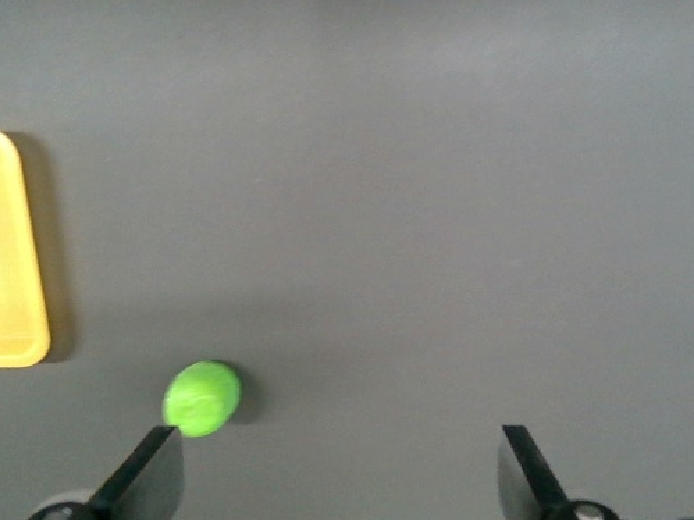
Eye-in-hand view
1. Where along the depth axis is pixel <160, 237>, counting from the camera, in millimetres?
599 millimetres
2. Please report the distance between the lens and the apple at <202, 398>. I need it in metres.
0.571 metres
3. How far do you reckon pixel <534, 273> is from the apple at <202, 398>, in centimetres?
38.0 centimetres
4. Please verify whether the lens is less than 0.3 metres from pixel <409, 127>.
nope
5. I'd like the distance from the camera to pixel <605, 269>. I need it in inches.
22.6 inches
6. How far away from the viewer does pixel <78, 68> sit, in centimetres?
56.4 centimetres
